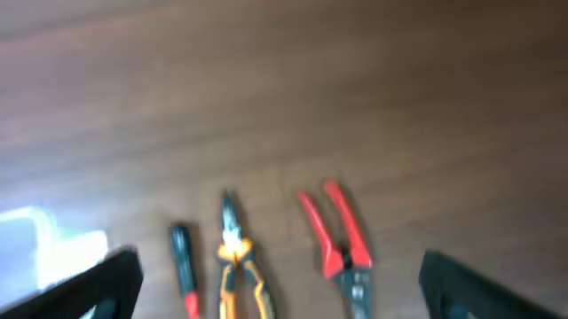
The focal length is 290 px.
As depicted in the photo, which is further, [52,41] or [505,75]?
[52,41]

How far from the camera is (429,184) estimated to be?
334 millimetres

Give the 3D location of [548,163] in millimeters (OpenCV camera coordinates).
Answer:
(318, 6, 339)

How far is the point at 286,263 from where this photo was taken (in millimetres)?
309

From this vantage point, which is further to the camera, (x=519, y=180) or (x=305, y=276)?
(x=519, y=180)

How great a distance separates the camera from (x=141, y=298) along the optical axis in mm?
300

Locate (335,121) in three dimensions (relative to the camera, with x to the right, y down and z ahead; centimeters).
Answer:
(6.9, -4.6, 36.5)

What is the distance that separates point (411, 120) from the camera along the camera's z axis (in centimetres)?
36.3

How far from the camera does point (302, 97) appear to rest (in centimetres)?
37.8

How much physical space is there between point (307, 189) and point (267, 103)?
12.5 centimetres

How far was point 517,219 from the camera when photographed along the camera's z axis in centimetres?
31.8

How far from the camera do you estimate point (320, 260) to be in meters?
0.309

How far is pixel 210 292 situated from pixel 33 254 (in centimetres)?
20.6

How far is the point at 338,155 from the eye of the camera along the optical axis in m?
0.349

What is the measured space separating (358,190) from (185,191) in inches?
7.96

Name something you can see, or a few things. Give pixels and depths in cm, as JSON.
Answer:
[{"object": "red-handled cutters", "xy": [357, 243], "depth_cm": 30.6}, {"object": "orange pliers", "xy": [234, 249], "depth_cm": 30.4}]

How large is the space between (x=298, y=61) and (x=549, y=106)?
0.328 m

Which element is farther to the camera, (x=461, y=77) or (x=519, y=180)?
(x=461, y=77)
